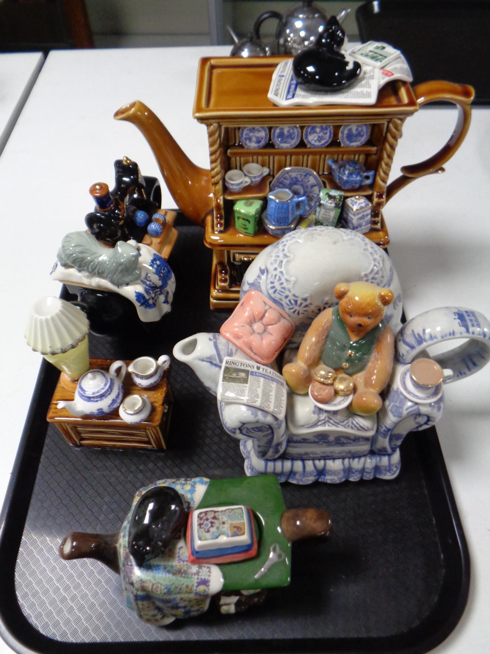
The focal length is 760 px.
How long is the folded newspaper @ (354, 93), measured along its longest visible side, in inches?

Approximately 4.2 inches

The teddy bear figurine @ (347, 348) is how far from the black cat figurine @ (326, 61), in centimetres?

Approximately 21.3 centimetres

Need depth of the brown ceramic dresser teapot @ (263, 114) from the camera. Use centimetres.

Approximately 56.0 centimetres

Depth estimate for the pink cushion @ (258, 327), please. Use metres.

Approximately 0.536 metres

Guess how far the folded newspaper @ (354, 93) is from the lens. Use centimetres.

Approximately 56.4 centimetres

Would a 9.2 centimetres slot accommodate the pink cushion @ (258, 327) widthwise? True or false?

True

